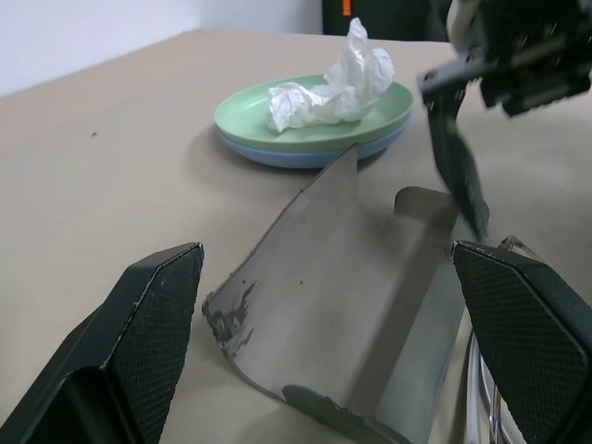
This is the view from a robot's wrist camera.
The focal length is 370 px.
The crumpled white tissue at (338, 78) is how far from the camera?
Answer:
0.306m
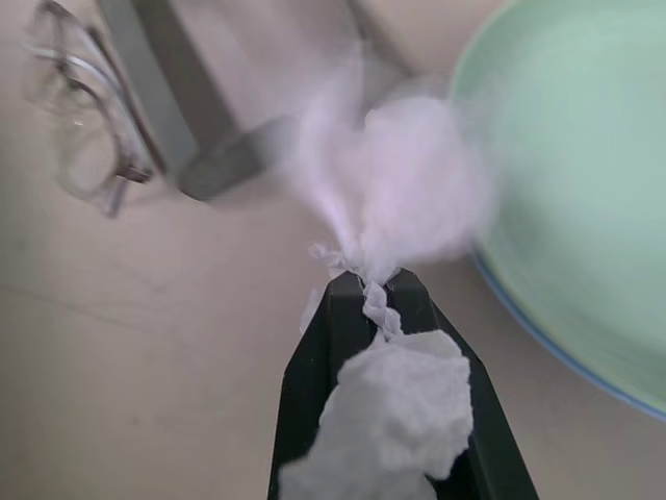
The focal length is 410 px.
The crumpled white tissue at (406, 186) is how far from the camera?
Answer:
0.096m
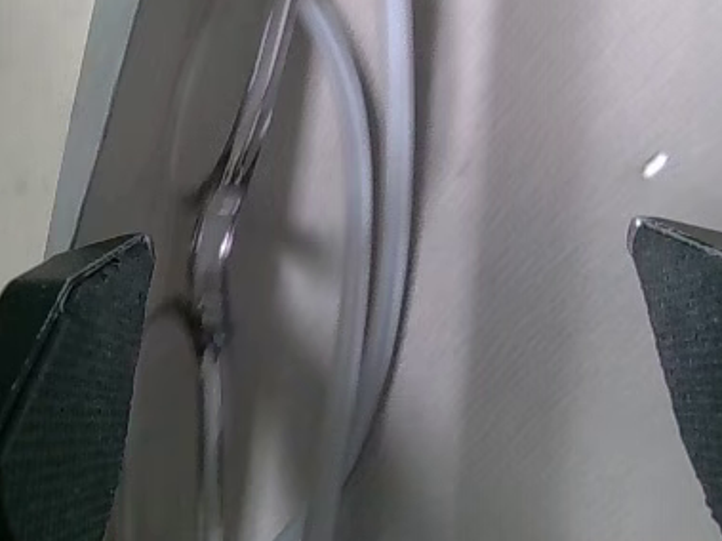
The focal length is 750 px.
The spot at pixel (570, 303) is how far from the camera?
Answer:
0.109m
